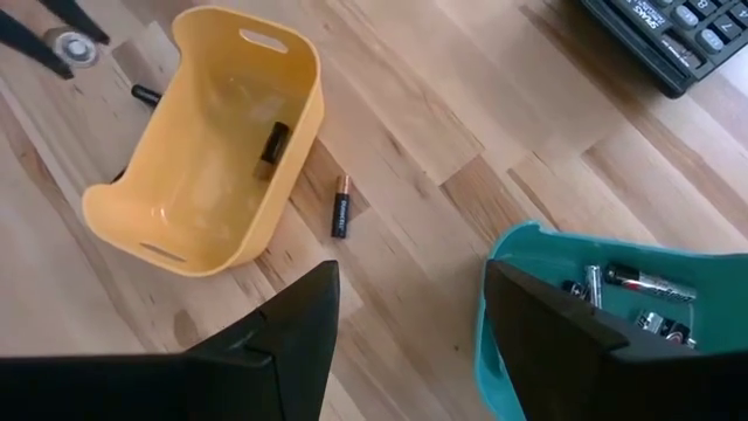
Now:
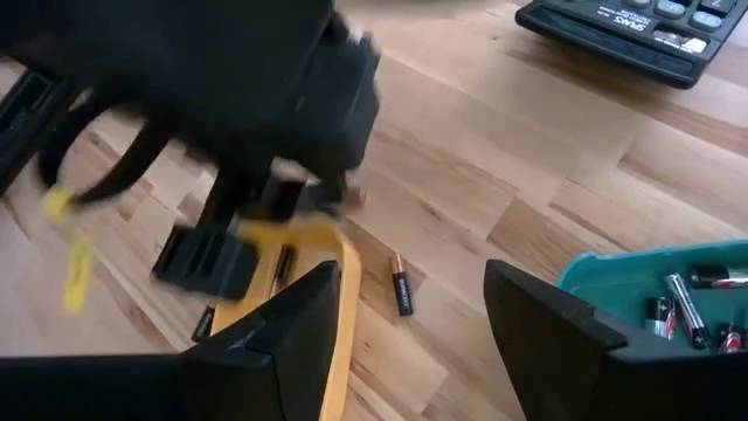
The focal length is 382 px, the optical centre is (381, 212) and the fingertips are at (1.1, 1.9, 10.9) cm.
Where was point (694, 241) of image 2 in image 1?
[621, 239]
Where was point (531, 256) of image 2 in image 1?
[475, 215]
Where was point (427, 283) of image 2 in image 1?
[368, 213]
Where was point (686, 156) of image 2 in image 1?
[643, 165]
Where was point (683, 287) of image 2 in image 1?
[598, 279]
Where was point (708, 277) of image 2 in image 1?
[622, 276]
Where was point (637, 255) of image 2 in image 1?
[571, 237]
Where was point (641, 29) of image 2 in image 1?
[653, 27]
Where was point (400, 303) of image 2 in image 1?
[335, 224]
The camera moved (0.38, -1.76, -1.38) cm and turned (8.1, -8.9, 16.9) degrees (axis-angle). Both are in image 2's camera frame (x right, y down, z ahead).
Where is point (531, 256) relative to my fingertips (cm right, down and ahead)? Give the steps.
Match in image 1: (475, 215)
Lens distortion: small
With the camera's turn undone = (475, 215) rotated by (-8.1, 8.9, -16.9) degrees = (546, 232)
Disparity in y = 232 - 256 = -24 px
Pixels from centre = 232 - 212 = 20 px
Depth = (focal length · move down - pixels from centre · move ahead) / disparity = (382 · (-1.76) - 20 · (-1.38)) / (-24) = (-672.32 - (-27.6)) / (-24) = -644.72 / (-24) = 26.9 cm
Right of the camera = (x - centre x) · depth / focal length = (531 - 381) · 26.9 / 382 = 10.6 cm
Down from the camera = (y - centre y) · depth / focal length = (256 - 212) · 26.9 / 382 = 3.1 cm
Offset = (right, down, depth) - fingertips = (10.6, 3.1, 26.9) - (1.1, 1.9, 10.9) = (9.5, 1.2, 16.0) cm
Between the fingers? no
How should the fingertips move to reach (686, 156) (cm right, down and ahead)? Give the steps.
Match in image 1: (643, 165)
Lens distortion: small
With the camera's turn undone = (643, 165) rotated by (-8.1, 8.9, -16.9) degrees = (712, 125)
Disparity in y = 125 - 156 = -31 px
Pixels from centre = 125 - 212 = -87 px
Depth = (focal length · move down - pixels from centre · move ahead) / disparity = (382 · (-1.76) - (-87) · (-1.38)) / (-31) = (-672.32 - 120.06) / (-31) = -792.38 / (-31) = 25.6 cm
Right of the camera ≈ 20.7 cm
Down from the camera ≈ -3.8 cm
Offset = (right, down, depth) - fingertips = (20.7, -3.8, 25.6) - (1.1, 1.9, 10.9) = (19.6, -5.7, 14.7) cm
Between the fingers? no
